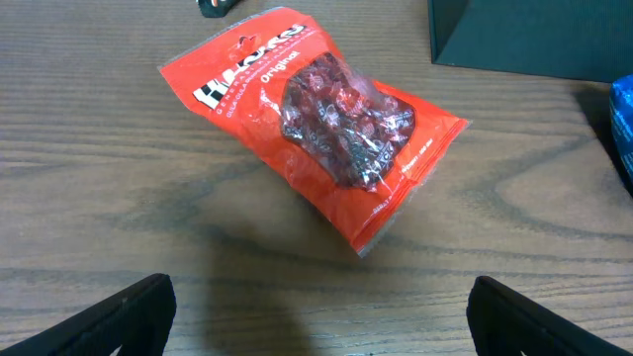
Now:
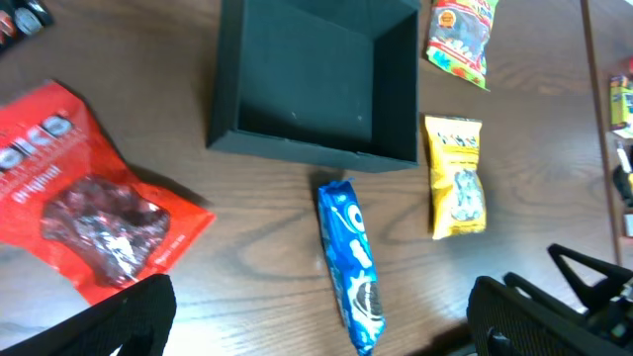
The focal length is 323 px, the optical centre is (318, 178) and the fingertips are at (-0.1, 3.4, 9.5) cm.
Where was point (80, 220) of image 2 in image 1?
[319, 103]
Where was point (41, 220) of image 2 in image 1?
[281, 105]
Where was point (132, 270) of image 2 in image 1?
[377, 168]
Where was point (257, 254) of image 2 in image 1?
[525, 192]
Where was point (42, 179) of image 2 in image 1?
[283, 61]
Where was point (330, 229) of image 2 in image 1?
out of view
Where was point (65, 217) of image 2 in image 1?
[305, 98]
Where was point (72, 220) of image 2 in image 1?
[312, 101]
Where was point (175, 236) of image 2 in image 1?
[423, 139]
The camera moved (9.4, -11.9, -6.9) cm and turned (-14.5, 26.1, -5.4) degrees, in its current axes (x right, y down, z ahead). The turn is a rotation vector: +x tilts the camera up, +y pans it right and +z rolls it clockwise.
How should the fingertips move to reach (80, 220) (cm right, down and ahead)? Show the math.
Same point in image 1: (319, 103)
Lens distortion: small
Without the rotation = (319, 103) rotated by (14.5, -26.1, 5.4) degrees = (165, -14)
Disparity in y = -14 - 220 = -234 px
Pixels from centre = -14 - 178 = -192 px
Depth = (focal length * move down - pixels from centre * move ahead) / disparity = (323 * (-11.9) - (-192) * (-6.9)) / (-234) = (-3843.7 - 1324.8) / (-234) = -5168.5 / (-234) = 22.1 cm
Right of the camera ~ -16.6 cm
Down from the camera ~ 3.0 cm
Offset = (right, down, depth) - fingertips = (-16.6, 3.0, 22.1) - (-0.1, 3.4, 9.5) = (-16.5, -0.4, 12.6) cm
If I closed now, would that point be between the fingertips? no
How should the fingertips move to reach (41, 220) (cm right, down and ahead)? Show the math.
Same point in image 1: (281, 105)
Lens distortion: small
Without the rotation = (281, 105) rotated by (14.5, -26.1, 5.4) degrees = (111, -26)
Disparity in y = -26 - 220 = -246 px
Pixels from centre = -26 - 178 = -204 px
Depth = (focal length * move down - pixels from centre * move ahead) / disparity = (323 * (-11.9) - (-204) * (-6.9)) / (-246) = (-3843.7 - 1407.6) / (-246) = -5251.3 / (-246) = 21.3 cm
Right of the camera ~ -18.6 cm
Down from the camera ~ 2.8 cm
Offset = (right, down, depth) - fingertips = (-18.6, 2.8, 21.3) - (-0.1, 3.4, 9.5) = (-18.5, -0.6, 11.8) cm
If I closed now, would that point be between the fingertips? no
